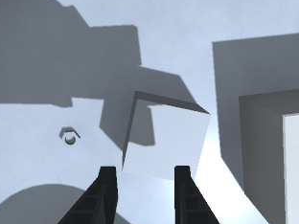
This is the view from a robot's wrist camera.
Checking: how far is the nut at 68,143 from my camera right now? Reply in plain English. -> Along the camera's viewing axis, the nut at 68,143 is 23.2 cm out.
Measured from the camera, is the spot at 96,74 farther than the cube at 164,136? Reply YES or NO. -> YES.
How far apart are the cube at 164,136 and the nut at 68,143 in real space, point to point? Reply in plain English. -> Measured point to point, the cube at 164,136 and the nut at 68,143 are 6.6 cm apart.
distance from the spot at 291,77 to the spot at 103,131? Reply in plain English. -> The real-world distance between the spot at 291,77 and the spot at 103,131 is approximately 12.3 cm.
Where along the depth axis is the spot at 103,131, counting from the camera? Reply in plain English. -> The spot at 103,131 is at a depth of 23.7 cm.
